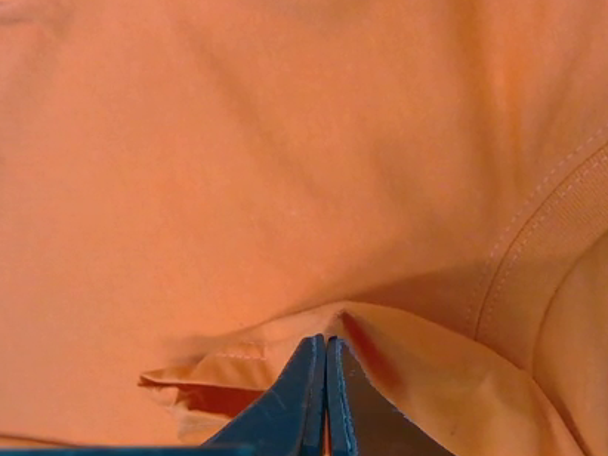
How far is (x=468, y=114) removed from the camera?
7.24 inches

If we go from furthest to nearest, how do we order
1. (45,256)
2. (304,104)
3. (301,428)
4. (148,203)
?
(45,256)
(148,203)
(304,104)
(301,428)

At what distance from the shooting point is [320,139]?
209 millimetres

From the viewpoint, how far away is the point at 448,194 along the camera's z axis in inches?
7.50

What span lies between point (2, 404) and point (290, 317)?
0.214 m

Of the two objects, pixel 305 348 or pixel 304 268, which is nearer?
pixel 305 348

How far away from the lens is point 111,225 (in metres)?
0.264

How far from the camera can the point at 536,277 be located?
0.593ft

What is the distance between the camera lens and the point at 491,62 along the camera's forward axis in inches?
7.01

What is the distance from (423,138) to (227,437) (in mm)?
134

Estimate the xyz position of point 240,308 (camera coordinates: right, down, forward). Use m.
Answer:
(-0.026, 0.033, 0.238)

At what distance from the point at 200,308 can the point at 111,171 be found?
70mm

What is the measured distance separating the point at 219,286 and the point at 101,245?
6.6 centimetres

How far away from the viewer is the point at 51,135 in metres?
0.268

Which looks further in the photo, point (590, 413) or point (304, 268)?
point (304, 268)

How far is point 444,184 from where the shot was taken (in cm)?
19.1

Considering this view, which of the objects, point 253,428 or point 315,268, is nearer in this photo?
point 253,428

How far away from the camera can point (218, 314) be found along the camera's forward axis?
0.245m

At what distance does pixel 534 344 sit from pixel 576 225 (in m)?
0.042

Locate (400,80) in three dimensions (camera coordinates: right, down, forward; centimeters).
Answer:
(3.1, -4.7, 19.2)

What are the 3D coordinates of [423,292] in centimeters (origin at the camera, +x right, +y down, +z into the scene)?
(4.2, 2.3, 20.1)

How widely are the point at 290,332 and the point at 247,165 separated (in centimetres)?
6.6

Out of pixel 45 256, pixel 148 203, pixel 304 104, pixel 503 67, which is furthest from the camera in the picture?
pixel 45 256
